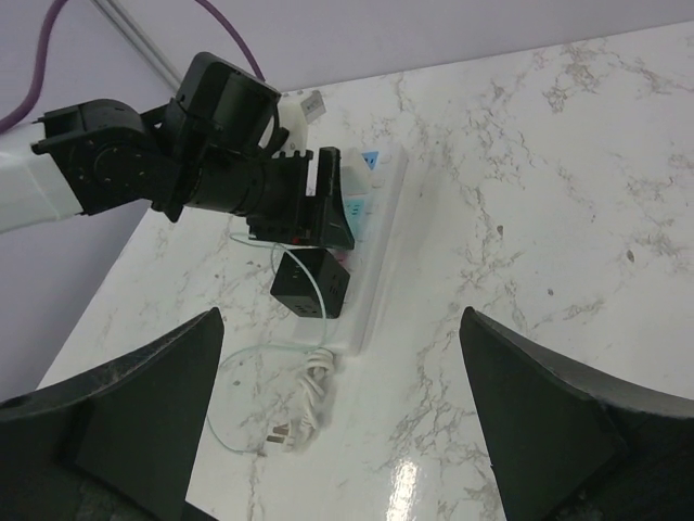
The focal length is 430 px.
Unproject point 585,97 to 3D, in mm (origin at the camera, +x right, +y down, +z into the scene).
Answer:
(301, -206, 527)

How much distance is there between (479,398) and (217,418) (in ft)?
1.519

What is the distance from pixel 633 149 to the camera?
18.21 inches

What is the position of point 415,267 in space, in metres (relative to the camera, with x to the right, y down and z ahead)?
(0.084, 0.007, 0.506)

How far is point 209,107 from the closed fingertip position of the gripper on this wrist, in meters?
0.242

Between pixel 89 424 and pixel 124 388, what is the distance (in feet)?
0.039

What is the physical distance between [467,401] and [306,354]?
0.197 metres

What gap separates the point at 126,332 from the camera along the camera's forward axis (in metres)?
0.685

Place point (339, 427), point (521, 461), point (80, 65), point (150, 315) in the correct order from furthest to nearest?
point (80, 65) > point (150, 315) > point (339, 427) > point (521, 461)

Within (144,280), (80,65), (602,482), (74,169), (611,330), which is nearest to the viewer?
(602,482)

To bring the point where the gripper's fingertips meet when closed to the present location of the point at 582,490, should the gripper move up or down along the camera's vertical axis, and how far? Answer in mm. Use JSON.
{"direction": "down", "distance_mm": 19}

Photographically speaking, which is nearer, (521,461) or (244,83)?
(521,461)

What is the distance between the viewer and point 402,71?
0.722 m

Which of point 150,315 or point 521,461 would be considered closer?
point 521,461

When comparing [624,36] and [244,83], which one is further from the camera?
[624,36]

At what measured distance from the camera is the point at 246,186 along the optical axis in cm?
37.4

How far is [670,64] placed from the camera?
0.497m

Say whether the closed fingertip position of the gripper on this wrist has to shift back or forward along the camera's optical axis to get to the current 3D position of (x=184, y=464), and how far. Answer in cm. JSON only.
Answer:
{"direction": "back", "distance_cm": 3.4}

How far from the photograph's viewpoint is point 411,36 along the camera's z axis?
667 mm

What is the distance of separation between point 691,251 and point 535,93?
28.9cm

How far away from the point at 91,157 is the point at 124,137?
0.025 metres

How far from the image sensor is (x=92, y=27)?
0.794 meters

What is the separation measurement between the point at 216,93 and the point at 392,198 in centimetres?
29.4

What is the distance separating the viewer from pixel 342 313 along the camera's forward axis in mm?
491

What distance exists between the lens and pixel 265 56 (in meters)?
0.803

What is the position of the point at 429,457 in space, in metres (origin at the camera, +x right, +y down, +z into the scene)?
(0.079, 0.182, 0.392)

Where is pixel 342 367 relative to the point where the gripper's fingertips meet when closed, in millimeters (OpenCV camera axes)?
(-2, 99, 331)
